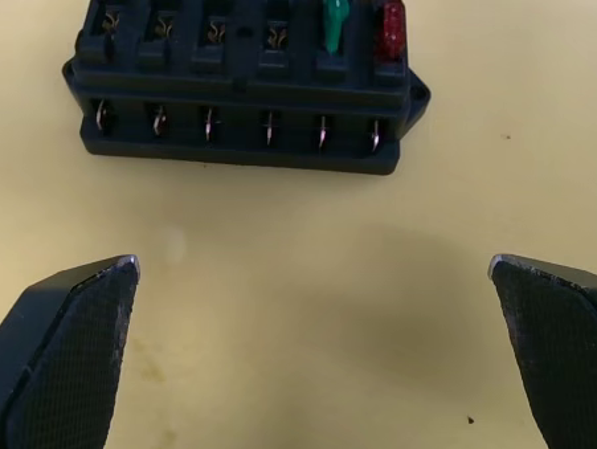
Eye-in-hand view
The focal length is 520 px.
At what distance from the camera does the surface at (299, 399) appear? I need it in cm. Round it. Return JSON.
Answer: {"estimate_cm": 12}
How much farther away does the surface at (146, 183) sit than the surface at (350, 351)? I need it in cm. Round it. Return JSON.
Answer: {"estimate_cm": 2}
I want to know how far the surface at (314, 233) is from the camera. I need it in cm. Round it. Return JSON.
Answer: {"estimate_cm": 14}
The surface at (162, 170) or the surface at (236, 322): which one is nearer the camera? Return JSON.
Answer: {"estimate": "surface at (236, 322)"}
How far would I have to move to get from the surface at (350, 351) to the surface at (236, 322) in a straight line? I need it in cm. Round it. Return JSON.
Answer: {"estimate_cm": 3}
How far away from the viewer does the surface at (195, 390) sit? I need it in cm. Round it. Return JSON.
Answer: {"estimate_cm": 12}
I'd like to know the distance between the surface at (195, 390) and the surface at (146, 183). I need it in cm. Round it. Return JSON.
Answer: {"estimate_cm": 6}
